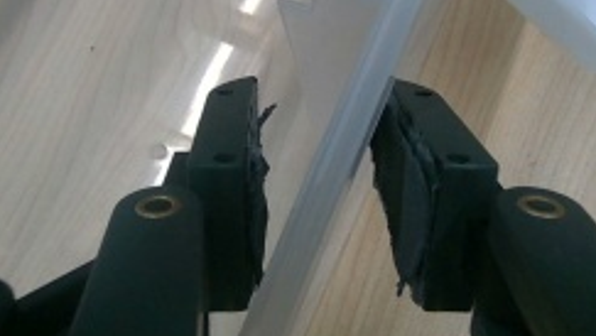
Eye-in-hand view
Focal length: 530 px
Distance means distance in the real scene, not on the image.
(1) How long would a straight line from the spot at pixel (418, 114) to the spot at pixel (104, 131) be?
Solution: ~5.1in
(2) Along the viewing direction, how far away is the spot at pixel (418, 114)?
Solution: ~3.7in
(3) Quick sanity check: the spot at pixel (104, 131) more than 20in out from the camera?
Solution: no
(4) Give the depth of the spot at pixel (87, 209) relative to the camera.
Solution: ~7.1in
